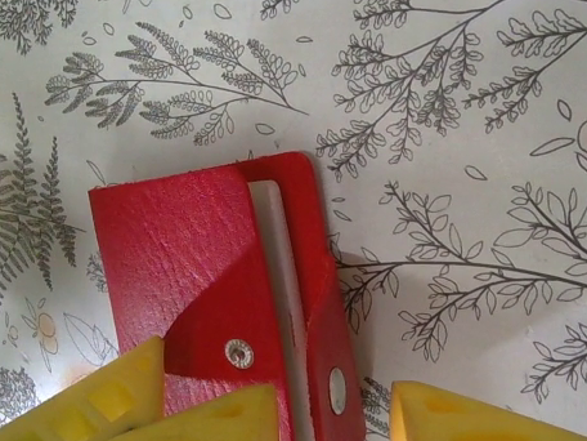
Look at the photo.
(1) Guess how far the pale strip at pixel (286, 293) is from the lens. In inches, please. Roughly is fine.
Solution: About 5 inches
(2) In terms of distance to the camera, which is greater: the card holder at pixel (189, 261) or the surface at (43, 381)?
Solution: The surface at (43, 381)
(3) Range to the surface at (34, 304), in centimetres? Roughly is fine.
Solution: About 22 centimetres
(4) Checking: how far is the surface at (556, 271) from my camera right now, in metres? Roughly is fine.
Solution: About 0.11 metres
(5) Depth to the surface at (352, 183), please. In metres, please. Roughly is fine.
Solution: About 0.14 metres
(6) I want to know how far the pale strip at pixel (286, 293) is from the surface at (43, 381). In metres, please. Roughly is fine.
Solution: About 0.14 metres
